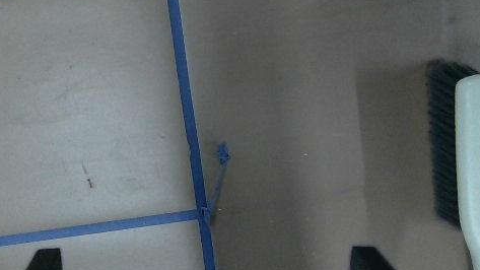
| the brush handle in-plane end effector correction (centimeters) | right by 22.7; up by 3.1 |
